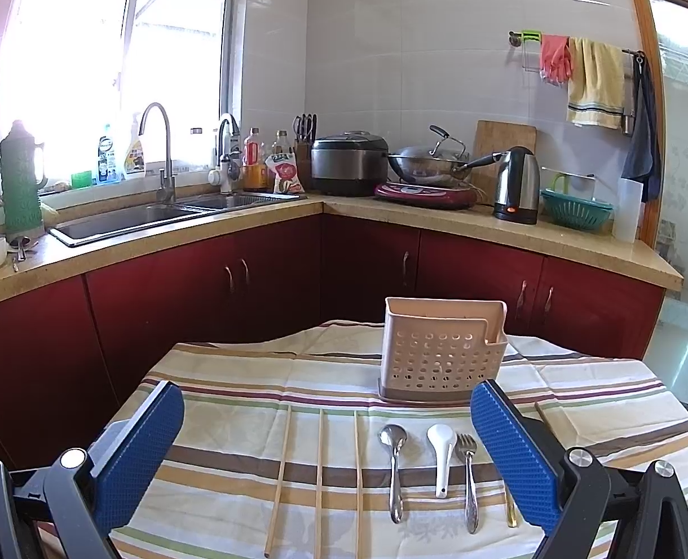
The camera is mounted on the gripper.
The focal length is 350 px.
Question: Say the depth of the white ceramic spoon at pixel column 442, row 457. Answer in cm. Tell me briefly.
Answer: Approximately 36.8 cm.

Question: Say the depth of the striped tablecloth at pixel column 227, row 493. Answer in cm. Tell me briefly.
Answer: Approximately 31.5 cm.

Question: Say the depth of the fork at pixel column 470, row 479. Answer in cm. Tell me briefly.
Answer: Approximately 34.3 cm.

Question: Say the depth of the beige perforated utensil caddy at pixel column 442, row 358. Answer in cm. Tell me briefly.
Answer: Approximately 45.6 cm.

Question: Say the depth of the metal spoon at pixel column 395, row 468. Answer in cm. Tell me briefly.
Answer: Approximately 36.3 cm.

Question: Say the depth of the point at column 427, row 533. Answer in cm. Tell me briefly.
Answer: Approximately 27.8 cm.

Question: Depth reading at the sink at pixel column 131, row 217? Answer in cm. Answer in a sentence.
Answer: It's 97.4 cm away.

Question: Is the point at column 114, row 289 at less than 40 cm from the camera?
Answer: nope

